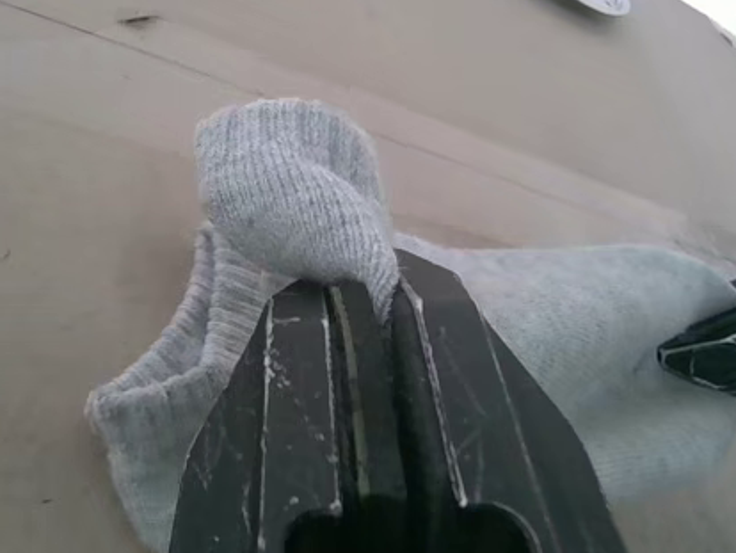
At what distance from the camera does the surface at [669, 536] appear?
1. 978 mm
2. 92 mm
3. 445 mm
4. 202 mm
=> 4
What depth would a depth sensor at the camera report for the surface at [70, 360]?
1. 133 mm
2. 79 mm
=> 1
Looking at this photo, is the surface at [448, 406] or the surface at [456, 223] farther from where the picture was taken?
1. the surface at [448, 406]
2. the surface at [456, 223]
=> 2
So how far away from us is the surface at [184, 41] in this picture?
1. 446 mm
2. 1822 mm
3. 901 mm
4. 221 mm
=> 4
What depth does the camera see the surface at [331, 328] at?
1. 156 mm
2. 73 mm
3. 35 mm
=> 2
